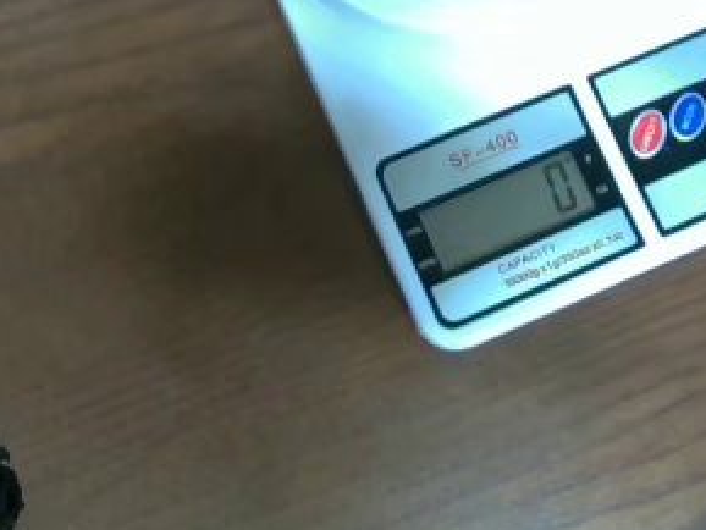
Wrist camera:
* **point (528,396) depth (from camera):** 24.6 cm
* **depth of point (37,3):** 28.4 cm
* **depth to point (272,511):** 24.4 cm
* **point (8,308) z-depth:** 26.2 cm
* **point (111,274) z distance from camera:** 26.2 cm
